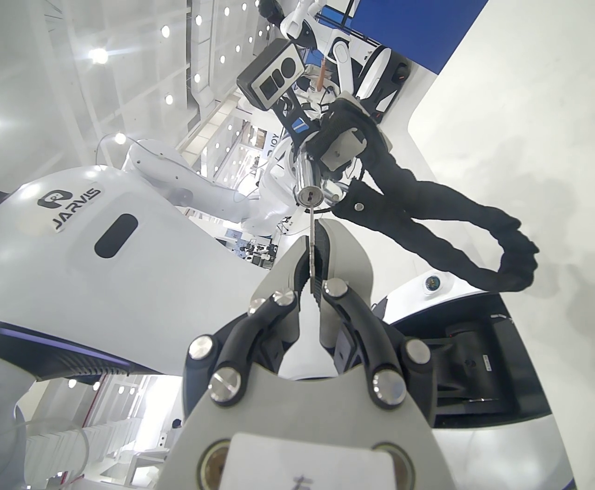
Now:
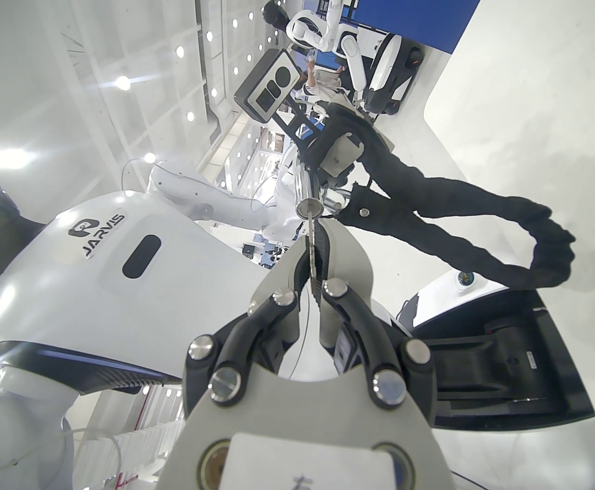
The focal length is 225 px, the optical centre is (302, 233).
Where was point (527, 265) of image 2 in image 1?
[496, 270]
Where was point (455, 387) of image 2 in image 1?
hidden
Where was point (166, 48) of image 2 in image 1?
[151, 25]
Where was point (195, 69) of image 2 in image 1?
[179, 52]
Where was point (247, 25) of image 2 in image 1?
[240, 15]
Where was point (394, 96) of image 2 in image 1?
[378, 107]
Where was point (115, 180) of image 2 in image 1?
[80, 158]
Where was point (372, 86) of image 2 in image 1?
[358, 94]
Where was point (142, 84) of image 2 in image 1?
[120, 59]
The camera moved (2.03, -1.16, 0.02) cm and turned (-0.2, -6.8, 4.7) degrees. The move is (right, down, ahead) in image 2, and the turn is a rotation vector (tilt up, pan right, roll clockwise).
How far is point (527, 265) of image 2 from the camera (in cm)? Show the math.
Match in image 1: (496, 270)
Lens distortion: too large to triangulate
Estimated depth ≈ 25.6 cm
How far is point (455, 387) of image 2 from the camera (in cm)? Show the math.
Match in image 1: hidden, so can't triangulate
Estimated depth ≈ 60.9 cm
